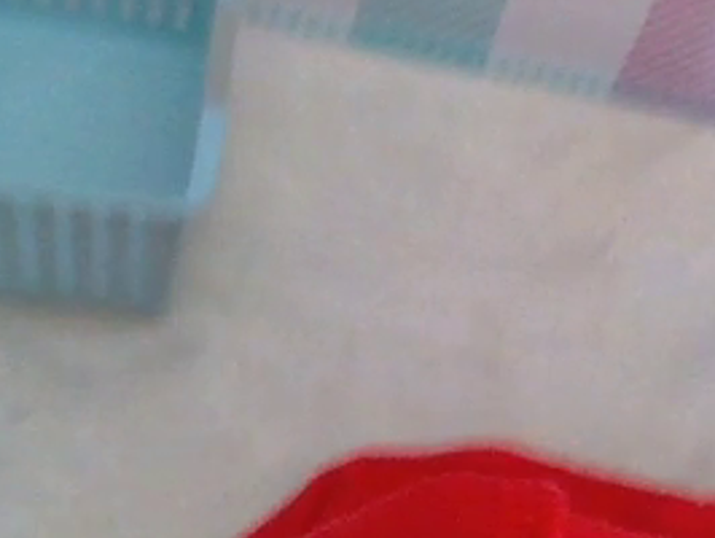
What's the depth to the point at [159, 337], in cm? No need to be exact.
Roughly 49cm

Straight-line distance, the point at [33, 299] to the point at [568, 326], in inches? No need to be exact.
Roughly 10in

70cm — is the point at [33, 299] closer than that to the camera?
Yes

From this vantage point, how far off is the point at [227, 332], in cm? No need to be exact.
Roughly 50cm

